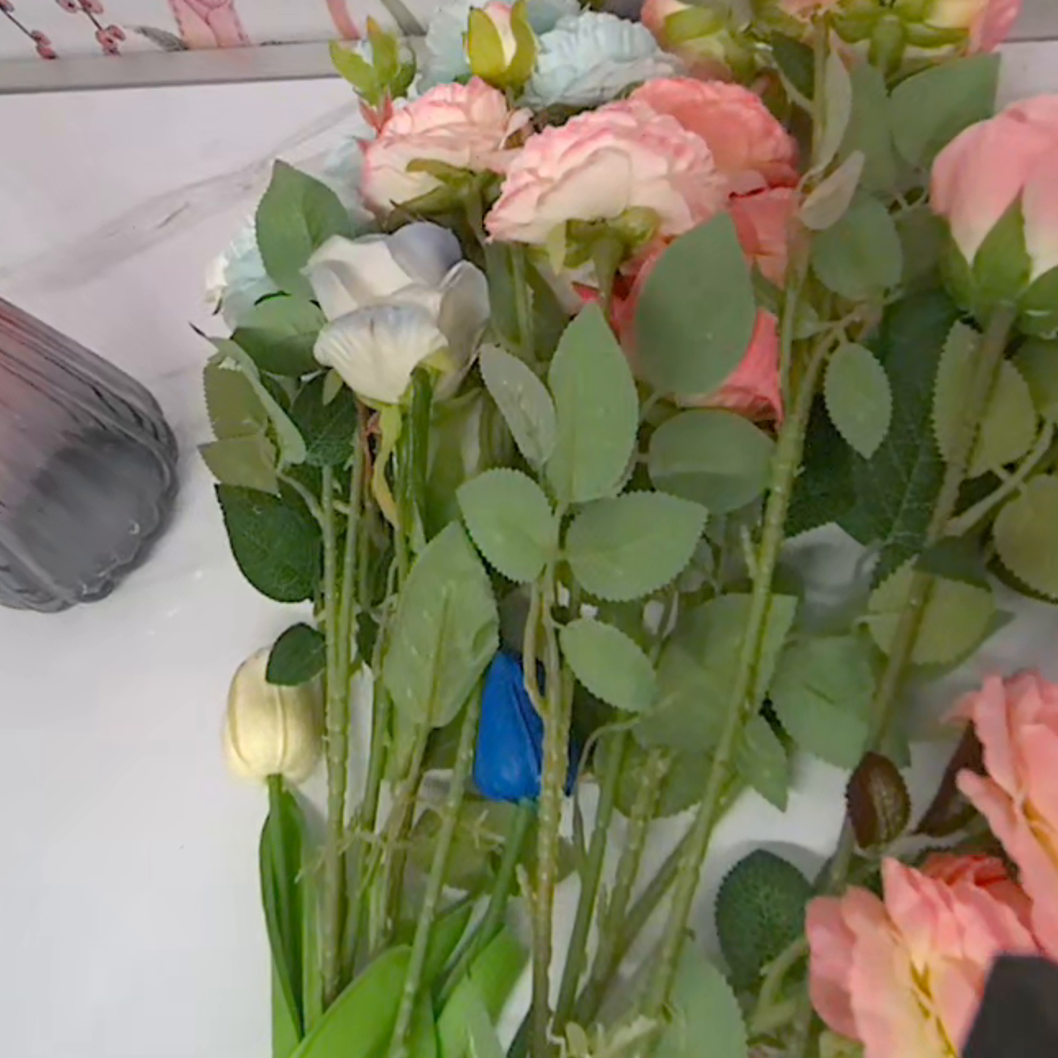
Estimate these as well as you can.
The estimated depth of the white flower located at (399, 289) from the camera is 13.9 inches.
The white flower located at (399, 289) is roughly 2.1 inches across.
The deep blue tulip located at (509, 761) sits 13.0 inches from the camera.
